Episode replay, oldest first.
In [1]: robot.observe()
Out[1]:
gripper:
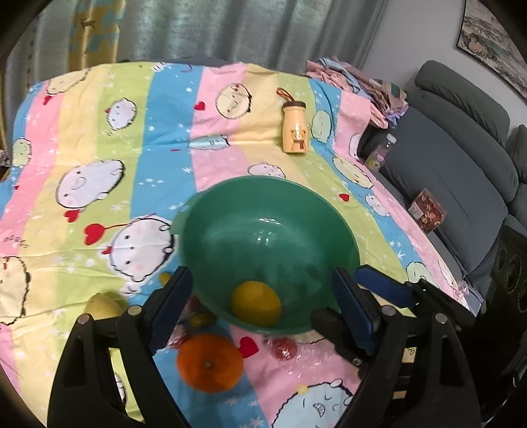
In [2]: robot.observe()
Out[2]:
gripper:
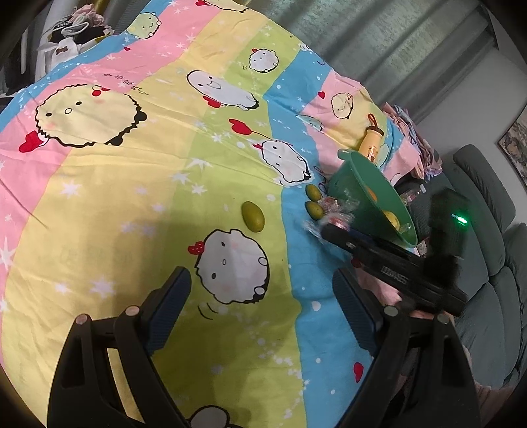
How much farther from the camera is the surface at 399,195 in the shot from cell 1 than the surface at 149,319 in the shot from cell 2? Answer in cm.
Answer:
56.6 centimeters
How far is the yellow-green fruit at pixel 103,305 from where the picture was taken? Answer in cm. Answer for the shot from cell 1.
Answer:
about 13.8 centimeters
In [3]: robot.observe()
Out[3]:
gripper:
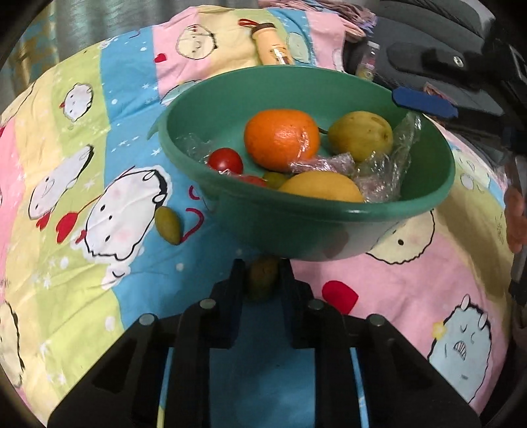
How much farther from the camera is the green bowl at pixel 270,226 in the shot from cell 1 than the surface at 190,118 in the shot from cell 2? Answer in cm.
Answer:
7.3 centimeters
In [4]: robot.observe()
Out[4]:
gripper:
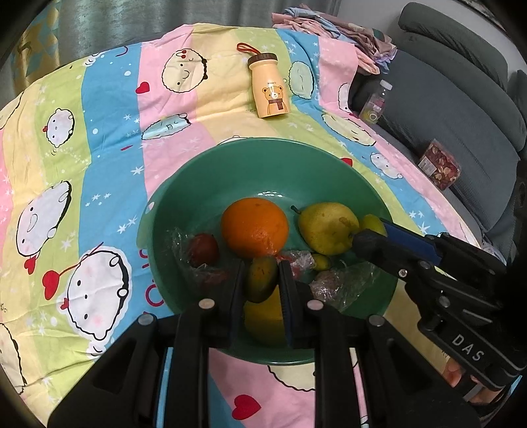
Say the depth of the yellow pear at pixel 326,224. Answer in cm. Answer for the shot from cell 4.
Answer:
about 18.5 centimeters
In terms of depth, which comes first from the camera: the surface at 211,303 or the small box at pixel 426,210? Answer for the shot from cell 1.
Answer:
the surface at 211,303
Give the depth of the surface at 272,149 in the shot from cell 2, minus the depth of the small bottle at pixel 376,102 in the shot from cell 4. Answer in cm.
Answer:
-17.4 centimeters
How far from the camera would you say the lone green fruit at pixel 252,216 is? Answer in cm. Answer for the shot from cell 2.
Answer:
about 19.3 centimeters
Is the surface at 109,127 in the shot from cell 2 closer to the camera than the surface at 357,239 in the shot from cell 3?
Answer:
no
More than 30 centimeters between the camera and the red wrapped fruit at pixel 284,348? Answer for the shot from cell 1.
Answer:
no
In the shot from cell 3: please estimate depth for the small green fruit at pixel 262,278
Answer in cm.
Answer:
about 10.8 centimeters
